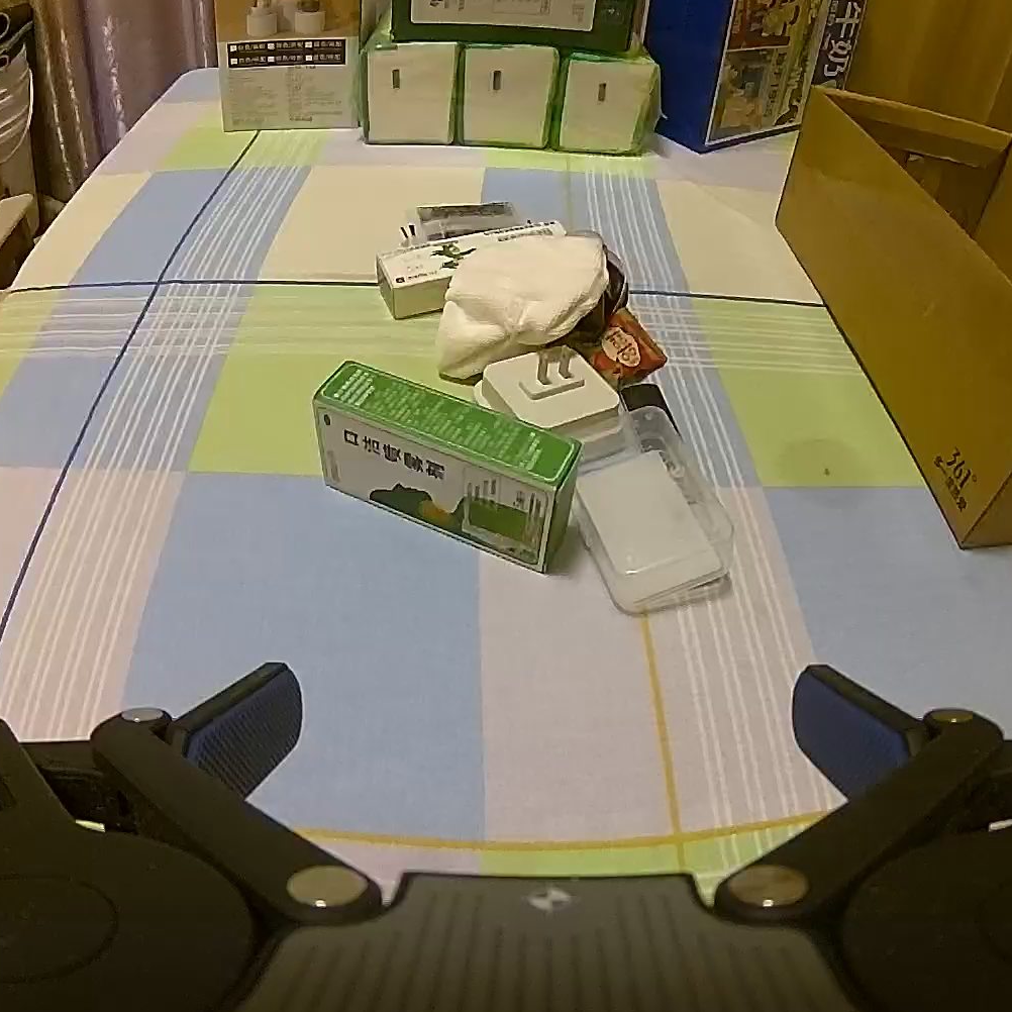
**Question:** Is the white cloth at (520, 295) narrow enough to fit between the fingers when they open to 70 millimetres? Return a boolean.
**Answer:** False

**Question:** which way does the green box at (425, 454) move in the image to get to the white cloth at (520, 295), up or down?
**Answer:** Up.

